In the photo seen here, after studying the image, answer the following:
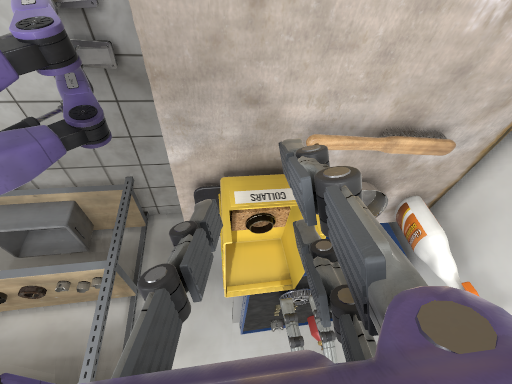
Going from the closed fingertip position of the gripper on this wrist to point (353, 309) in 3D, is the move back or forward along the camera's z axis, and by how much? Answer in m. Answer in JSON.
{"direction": "back", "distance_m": 0.048}

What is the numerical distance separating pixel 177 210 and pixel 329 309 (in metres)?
1.809

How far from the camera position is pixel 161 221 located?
179.4 cm

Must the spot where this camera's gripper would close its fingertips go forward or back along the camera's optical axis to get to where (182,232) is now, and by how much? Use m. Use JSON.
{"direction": "back", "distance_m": 0.019}

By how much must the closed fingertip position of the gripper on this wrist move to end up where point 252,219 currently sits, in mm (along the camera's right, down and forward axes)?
(-5, 34, 322)

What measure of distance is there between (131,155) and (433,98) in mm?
1378

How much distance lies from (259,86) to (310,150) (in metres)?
0.246

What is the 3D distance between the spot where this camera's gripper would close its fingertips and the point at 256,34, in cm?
23.3

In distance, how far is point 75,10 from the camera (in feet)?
2.864

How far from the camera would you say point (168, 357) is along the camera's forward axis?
0.084 metres

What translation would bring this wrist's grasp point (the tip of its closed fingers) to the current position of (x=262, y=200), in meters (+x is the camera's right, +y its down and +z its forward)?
(0.011, -0.003, 0.248)

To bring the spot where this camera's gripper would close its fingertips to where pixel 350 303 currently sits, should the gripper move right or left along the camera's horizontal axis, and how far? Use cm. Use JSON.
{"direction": "right", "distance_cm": 3.8}

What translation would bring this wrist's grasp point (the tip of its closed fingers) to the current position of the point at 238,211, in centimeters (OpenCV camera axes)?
(-3.0, 1.9, 31.2)

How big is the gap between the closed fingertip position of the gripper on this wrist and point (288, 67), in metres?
0.243

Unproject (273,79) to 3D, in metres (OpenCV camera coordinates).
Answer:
(0.022, -0.143, 0.324)

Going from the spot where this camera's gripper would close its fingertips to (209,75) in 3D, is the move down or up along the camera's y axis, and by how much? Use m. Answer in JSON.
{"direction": "up", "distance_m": 0.157}

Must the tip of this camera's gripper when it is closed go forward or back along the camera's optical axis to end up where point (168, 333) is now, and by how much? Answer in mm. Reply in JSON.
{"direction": "back", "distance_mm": 59}

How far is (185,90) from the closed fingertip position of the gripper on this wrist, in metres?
0.240

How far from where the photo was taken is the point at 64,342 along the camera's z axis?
4.275 ft

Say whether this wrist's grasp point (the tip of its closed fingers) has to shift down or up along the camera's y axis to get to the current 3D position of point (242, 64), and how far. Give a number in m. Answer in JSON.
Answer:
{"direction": "up", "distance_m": 0.168}
